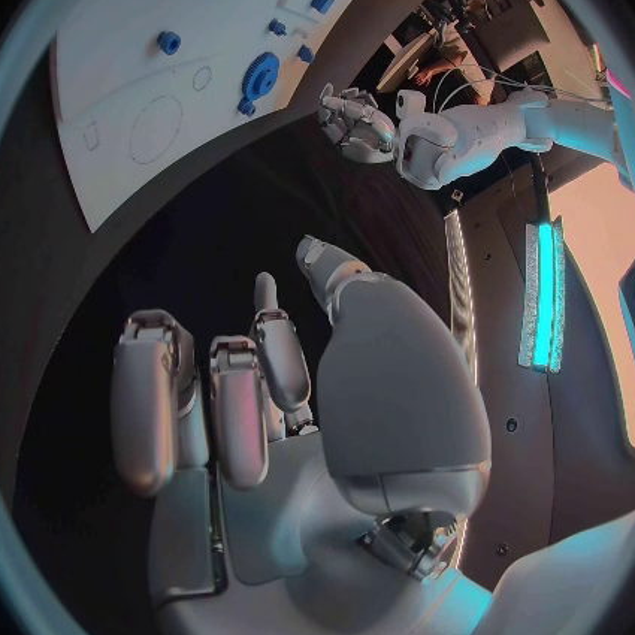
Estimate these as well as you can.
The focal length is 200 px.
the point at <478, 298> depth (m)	1.52
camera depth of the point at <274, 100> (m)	0.29
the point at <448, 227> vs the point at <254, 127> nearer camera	point at <254, 127>
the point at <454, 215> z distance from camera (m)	2.43
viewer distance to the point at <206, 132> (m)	0.20
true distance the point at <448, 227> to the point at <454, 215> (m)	0.24
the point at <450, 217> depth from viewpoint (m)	2.47
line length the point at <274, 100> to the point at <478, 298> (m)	2.00
